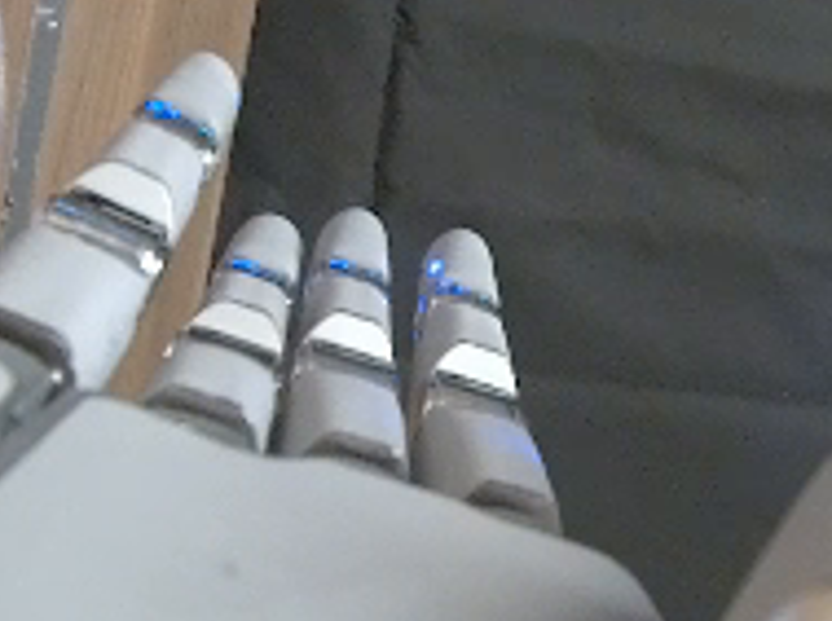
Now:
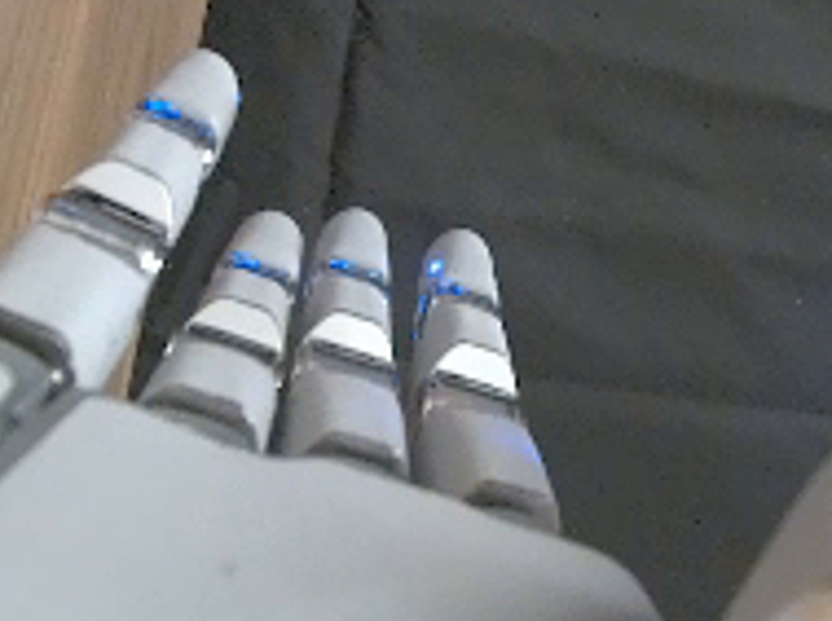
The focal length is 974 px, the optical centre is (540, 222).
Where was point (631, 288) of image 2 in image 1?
[678, 287]
